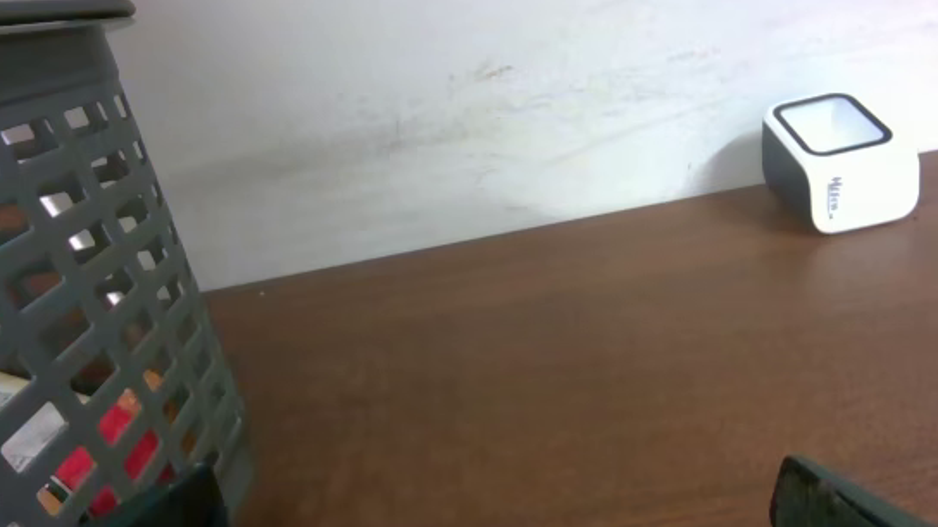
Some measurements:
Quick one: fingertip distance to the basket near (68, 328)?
about 9.1 in
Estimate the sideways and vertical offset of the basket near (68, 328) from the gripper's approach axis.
7.2 in to the left, then 1.7 in down
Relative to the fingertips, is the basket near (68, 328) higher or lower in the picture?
higher
